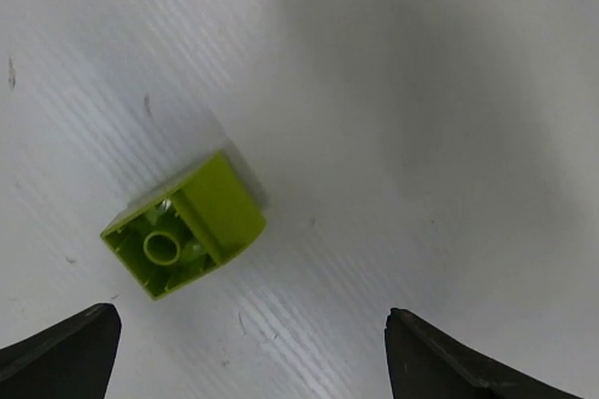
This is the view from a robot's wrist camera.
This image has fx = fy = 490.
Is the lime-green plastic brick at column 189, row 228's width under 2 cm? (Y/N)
N
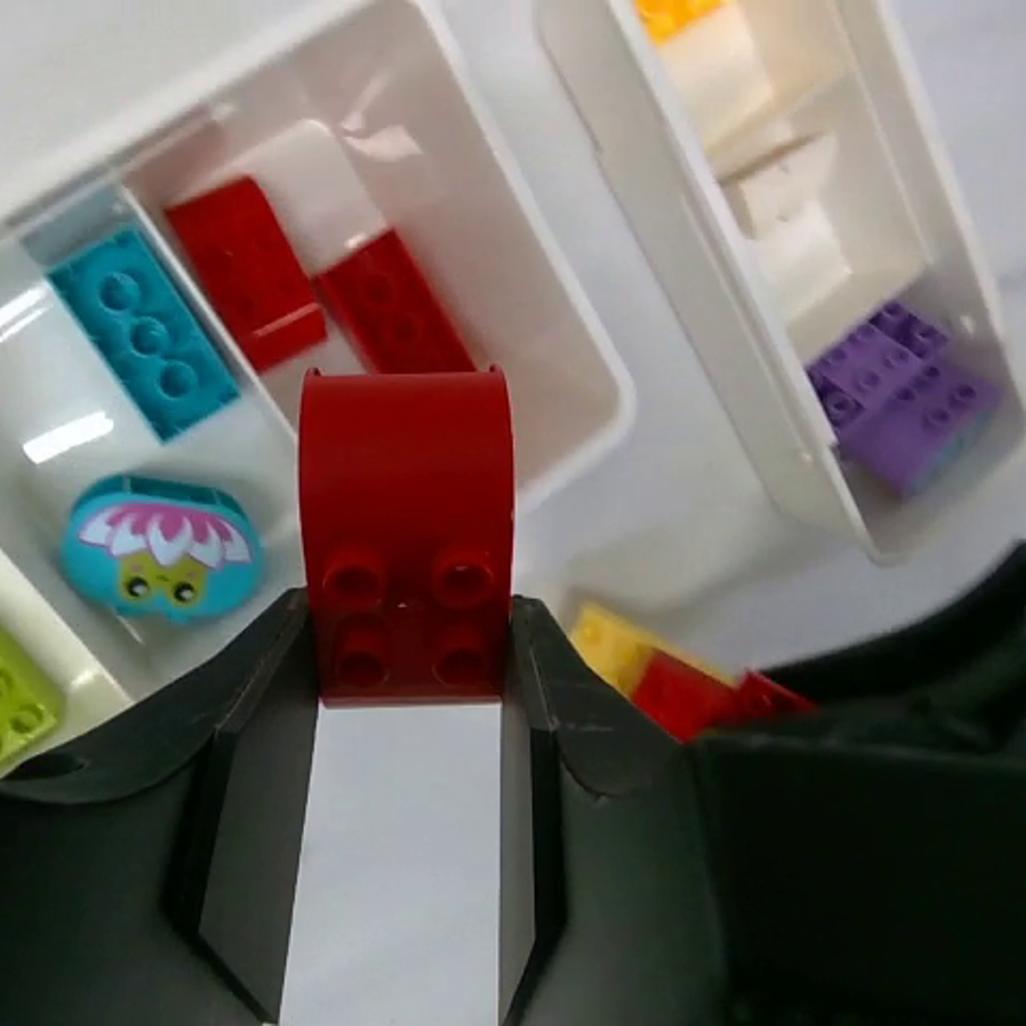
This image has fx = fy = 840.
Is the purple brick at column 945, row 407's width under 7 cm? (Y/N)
Y
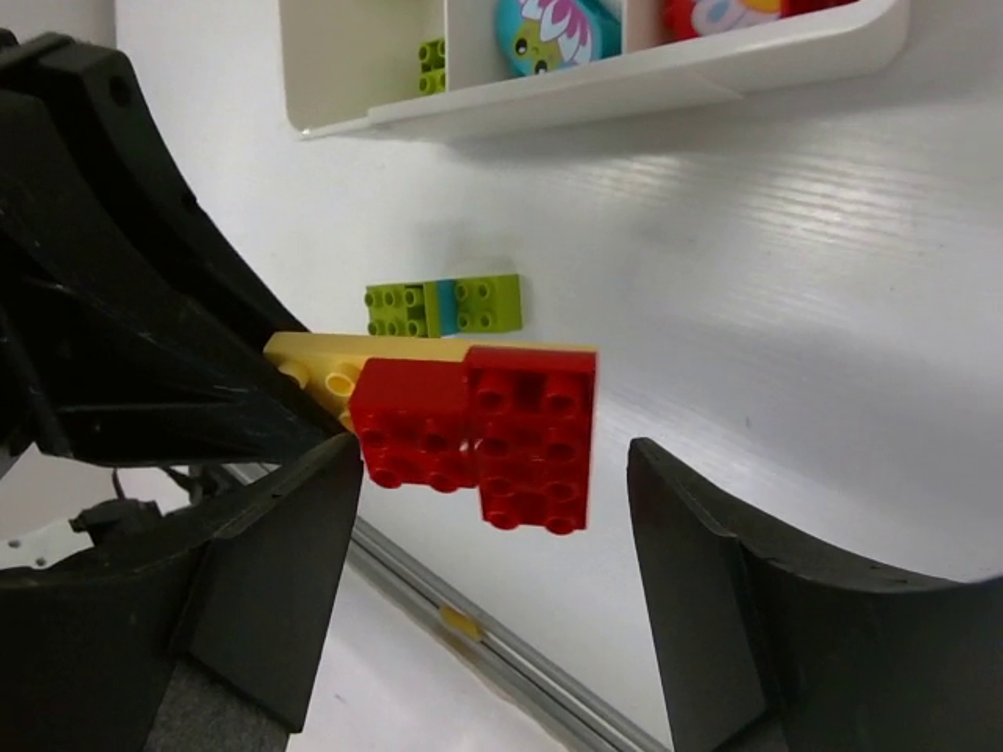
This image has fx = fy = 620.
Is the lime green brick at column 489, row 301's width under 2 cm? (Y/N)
N
